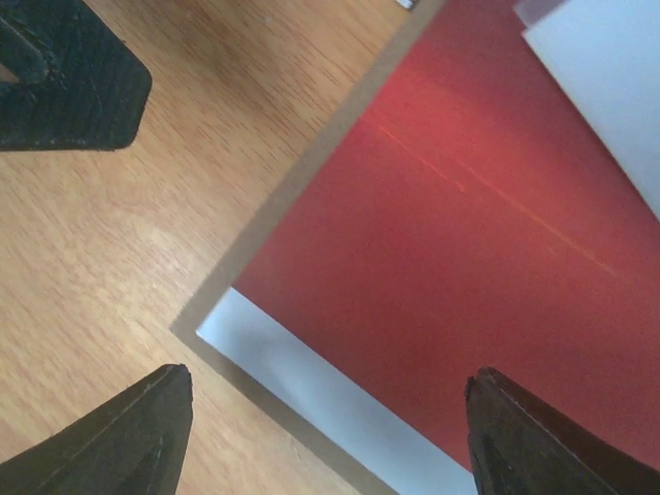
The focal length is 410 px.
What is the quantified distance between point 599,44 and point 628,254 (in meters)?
0.052

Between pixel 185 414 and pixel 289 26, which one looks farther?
pixel 289 26

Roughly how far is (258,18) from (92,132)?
6.9 cm

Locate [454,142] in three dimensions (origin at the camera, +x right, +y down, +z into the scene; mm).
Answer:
(34, -27, 107)

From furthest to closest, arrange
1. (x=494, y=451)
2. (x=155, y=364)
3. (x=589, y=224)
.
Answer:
(x=155, y=364), (x=589, y=224), (x=494, y=451)

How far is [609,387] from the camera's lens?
0.105m

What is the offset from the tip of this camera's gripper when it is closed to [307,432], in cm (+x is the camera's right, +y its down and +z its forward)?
(-0.6, 2.1, 2.3)

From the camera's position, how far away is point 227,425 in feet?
0.400

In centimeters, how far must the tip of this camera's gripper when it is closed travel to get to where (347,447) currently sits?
3.2

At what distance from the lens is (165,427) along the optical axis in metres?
0.080

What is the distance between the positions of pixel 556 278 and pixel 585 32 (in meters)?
0.060

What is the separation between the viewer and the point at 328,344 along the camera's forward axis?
0.114 meters

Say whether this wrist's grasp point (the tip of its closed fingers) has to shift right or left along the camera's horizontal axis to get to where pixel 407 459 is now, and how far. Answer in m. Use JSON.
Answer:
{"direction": "right", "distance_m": 0.022}

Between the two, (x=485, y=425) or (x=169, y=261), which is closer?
(x=485, y=425)

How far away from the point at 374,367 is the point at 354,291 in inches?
0.87

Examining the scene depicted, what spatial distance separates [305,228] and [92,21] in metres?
0.067

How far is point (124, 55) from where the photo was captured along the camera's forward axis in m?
0.068

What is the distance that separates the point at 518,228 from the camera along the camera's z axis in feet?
0.346

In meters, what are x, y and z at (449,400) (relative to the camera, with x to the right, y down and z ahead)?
(0.033, 0.042, 0.110)

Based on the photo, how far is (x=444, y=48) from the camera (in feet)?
0.352

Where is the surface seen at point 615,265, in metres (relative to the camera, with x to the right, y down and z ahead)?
(0.074, 0.005, 0.103)

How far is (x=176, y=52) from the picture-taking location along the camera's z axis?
11.8cm

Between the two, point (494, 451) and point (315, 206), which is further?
point (315, 206)

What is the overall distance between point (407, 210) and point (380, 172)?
1.3cm

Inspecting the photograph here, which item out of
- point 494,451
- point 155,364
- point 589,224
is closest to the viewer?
point 494,451

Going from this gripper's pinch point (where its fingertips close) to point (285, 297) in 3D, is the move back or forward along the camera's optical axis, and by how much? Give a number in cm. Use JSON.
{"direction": "forward", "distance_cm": 2.0}

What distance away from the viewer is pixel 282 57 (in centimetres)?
11.4
